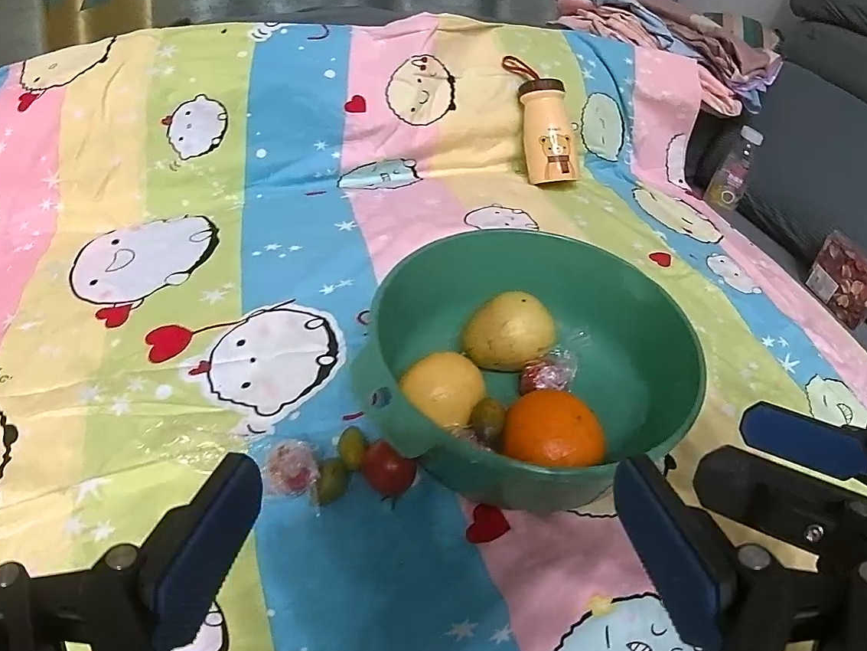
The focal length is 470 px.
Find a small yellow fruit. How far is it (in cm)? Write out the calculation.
Location: (443, 384)
Edges: (416, 363), (472, 407)
Span in pixels = sqrt((472 - 416)**2 + (407 - 363)**2) = 71 px
Actual span ~ 4.2 cm
Distance = focal length * actual span / span in pixels = 470 * 4.2 / 71 = 27.8 cm
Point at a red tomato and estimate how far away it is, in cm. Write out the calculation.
Location: (384, 466)
Edges: (364, 456), (409, 486)
Span in pixels = sqrt((409 - 364)**2 + (486 - 456)**2) = 54 px
Actual span ~ 3.0 cm
Distance = focal length * actual span / span in pixels = 470 * 3.0 / 54 = 26.1 cm
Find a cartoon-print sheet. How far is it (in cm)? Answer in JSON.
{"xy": [184, 214], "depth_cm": 47.0}
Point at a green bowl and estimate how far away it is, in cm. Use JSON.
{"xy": [639, 377], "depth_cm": 32.7}
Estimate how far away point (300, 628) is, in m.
0.194
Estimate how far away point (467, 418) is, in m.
0.268
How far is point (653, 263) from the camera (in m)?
0.485
